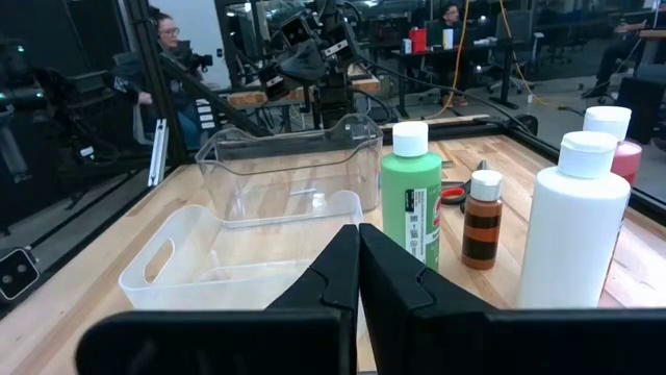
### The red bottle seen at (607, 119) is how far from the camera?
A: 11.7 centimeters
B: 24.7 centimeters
B

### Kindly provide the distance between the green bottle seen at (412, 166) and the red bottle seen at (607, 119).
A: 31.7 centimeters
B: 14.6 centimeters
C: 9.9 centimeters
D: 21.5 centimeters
B

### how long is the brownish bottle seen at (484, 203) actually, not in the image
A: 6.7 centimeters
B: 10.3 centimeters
B

